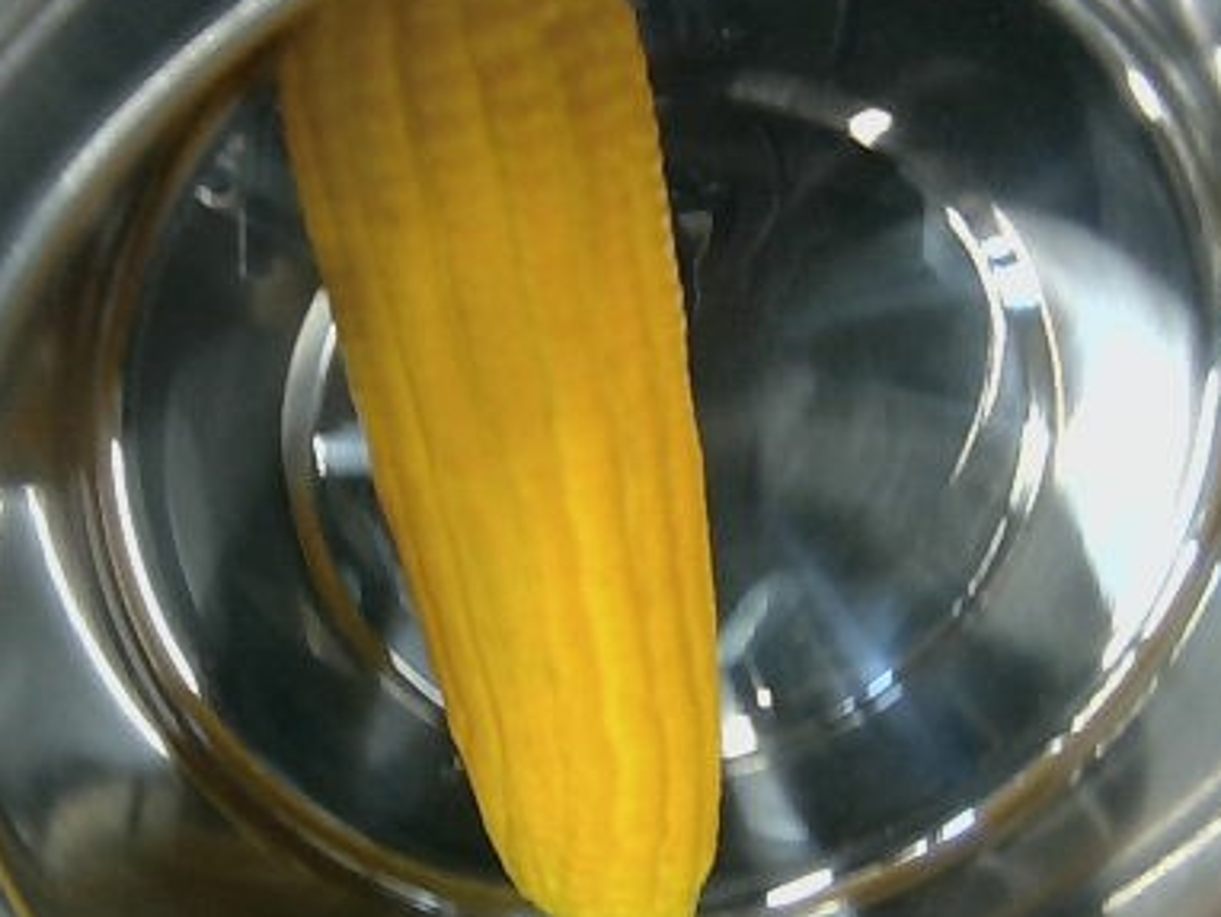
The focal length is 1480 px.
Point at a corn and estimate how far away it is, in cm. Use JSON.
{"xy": [471, 126], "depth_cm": 18.3}
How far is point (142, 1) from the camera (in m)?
0.134
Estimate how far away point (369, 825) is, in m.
0.262
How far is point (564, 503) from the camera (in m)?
0.205
